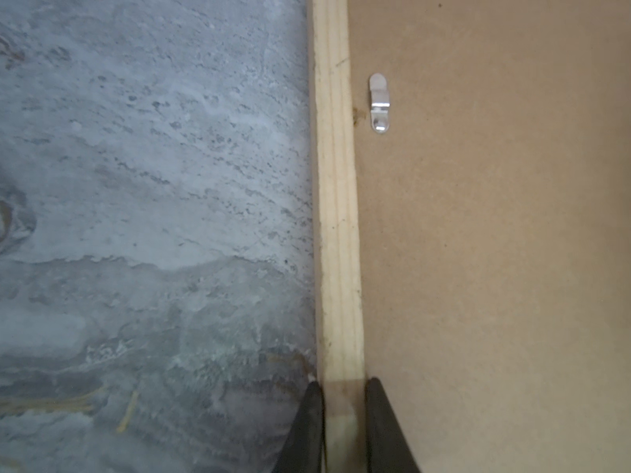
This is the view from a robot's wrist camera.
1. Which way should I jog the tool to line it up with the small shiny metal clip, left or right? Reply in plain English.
Right, judging by the image.
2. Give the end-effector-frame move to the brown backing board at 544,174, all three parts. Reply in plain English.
9.7 centimeters to the right, 5.9 centimeters up and 6.4 centimeters forward in the gripper frame.
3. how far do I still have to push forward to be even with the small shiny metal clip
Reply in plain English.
6.8 centimeters more.
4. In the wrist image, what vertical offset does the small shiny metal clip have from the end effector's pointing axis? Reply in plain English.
Move 9.3 centimeters up.
